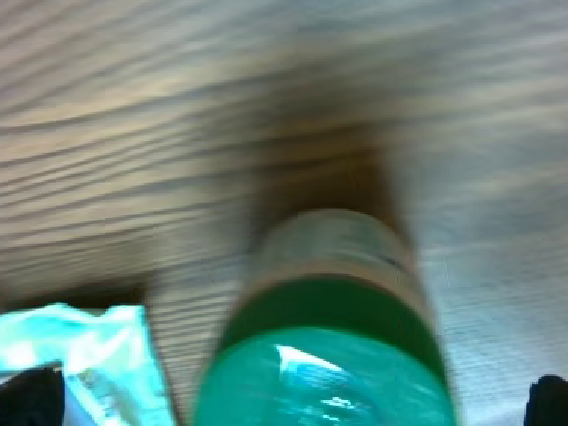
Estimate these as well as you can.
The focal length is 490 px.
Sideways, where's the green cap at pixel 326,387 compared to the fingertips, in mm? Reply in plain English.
To be in line with the green cap at pixel 326,387, the fingertips should slide 7 mm right.

